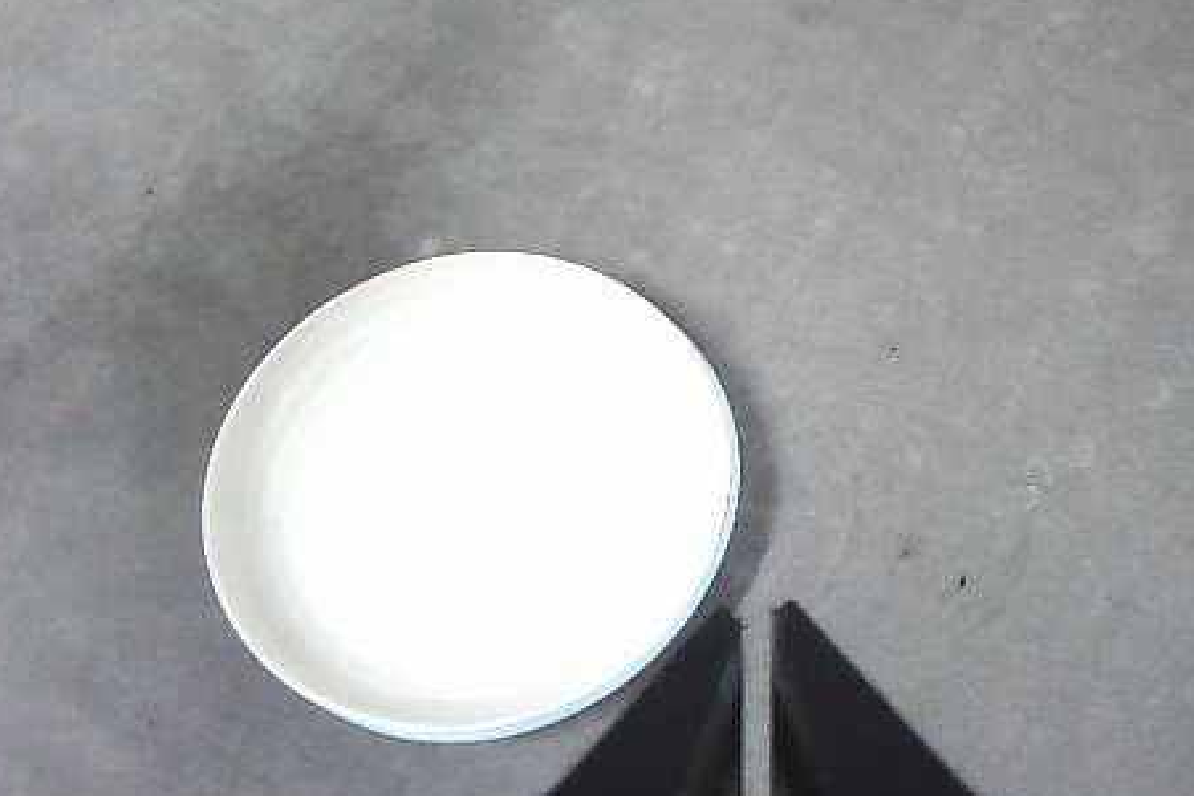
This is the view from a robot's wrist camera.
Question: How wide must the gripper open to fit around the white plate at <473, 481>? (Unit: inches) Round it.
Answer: 8 inches

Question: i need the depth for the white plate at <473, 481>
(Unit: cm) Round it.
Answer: 49 centimetres

